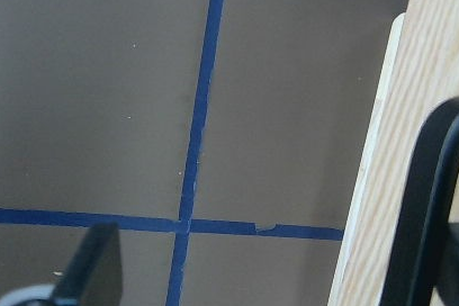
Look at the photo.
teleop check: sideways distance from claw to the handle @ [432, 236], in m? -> right: 0.040
